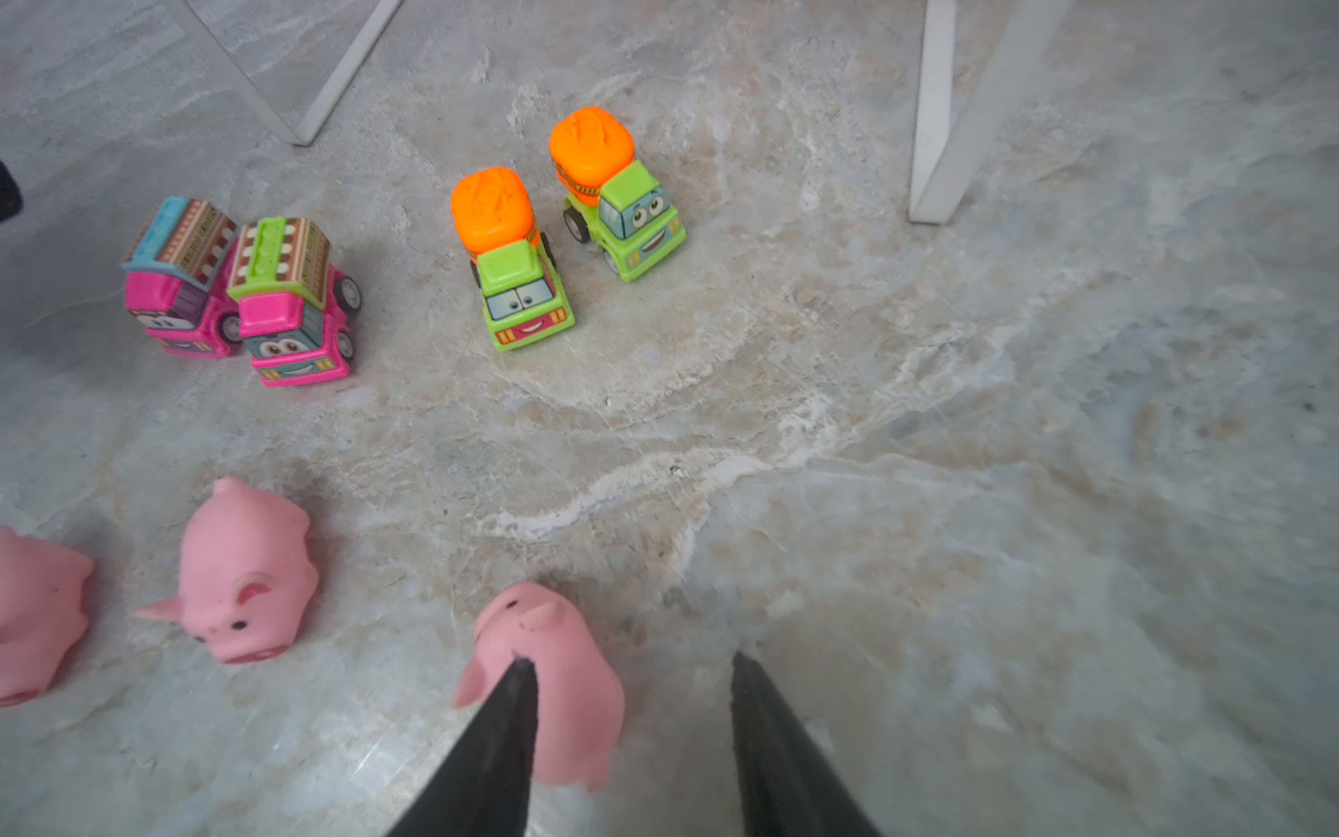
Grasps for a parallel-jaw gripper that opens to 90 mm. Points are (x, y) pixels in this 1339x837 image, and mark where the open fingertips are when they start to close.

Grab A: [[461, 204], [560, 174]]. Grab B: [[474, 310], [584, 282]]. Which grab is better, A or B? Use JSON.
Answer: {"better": "B", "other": "misses"}

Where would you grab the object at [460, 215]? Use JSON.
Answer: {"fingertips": [[460, 300], [589, 262]]}

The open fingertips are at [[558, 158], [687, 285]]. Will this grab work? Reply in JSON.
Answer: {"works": true}

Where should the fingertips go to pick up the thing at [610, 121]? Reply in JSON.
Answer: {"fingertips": [[549, 174], [702, 262]]}

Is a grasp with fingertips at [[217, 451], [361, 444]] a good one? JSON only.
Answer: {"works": false, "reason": "misses"}

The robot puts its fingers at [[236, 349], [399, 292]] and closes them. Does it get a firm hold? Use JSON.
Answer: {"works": true}

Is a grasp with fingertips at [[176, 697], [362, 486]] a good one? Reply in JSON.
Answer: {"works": true}

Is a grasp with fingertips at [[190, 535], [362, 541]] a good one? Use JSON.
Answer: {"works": true}

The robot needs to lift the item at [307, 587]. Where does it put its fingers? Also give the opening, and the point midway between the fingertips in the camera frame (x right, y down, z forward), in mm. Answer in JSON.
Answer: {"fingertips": [[244, 686], [285, 469]], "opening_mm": 62, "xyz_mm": [-116, 46, 149]}

